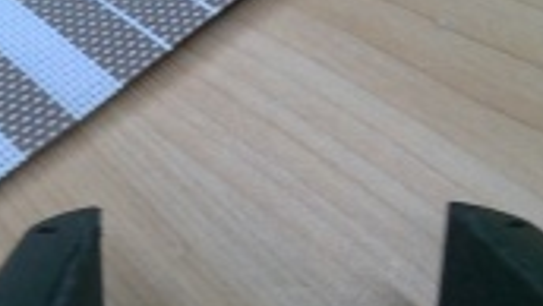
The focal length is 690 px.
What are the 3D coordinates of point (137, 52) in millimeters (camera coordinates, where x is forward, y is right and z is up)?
(150, -30, 22)

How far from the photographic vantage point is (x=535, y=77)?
0.482ft

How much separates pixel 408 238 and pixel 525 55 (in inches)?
2.08

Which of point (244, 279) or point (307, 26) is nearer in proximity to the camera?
point (244, 279)

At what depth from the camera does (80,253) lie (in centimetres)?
8.0

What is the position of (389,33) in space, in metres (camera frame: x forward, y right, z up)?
(0.153, 0.025, 0.026)

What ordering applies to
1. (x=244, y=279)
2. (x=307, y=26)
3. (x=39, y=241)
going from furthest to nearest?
1. (x=307, y=26)
2. (x=244, y=279)
3. (x=39, y=241)

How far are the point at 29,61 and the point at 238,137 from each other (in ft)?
0.167

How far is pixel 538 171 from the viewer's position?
133 millimetres

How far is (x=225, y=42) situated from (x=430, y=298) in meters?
0.069

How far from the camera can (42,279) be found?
0.074 m

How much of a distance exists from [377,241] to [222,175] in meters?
0.031

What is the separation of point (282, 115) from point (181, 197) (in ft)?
0.090

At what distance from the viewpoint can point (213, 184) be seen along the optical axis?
12.9cm

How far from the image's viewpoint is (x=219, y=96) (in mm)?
141

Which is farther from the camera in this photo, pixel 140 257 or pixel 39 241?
pixel 140 257

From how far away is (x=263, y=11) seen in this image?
0.157m

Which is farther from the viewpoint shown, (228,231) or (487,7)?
(487,7)

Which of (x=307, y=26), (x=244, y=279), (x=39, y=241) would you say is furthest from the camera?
(x=307, y=26)

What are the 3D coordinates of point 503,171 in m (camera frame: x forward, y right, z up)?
(0.133, 0.043, -0.004)

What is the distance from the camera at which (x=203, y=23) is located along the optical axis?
15.5 centimetres

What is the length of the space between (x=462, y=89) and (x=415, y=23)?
2.0 centimetres

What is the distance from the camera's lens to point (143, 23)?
0.156 m
